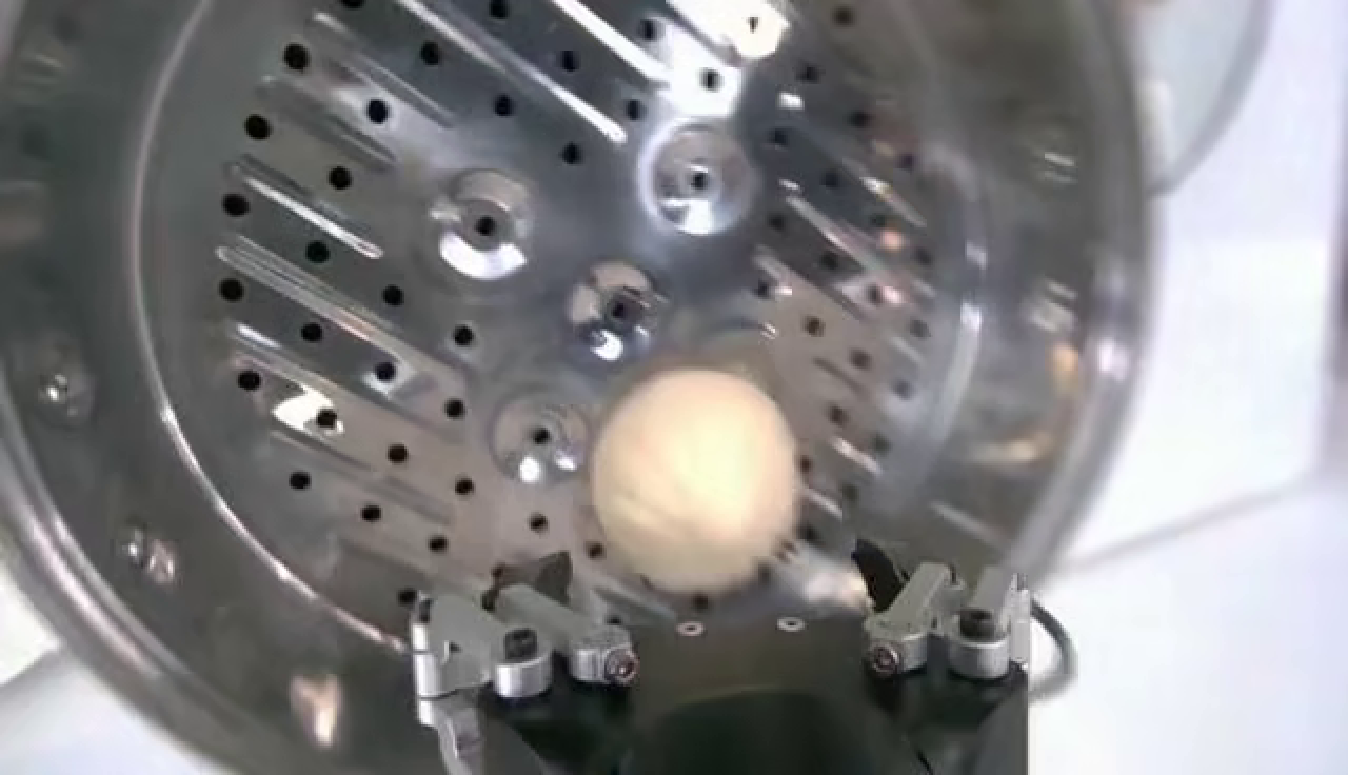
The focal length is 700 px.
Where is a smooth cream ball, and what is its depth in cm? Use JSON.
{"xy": [694, 483], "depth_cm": 20.9}
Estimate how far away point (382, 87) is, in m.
0.206
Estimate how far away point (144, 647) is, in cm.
17.0
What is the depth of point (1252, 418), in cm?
53.5
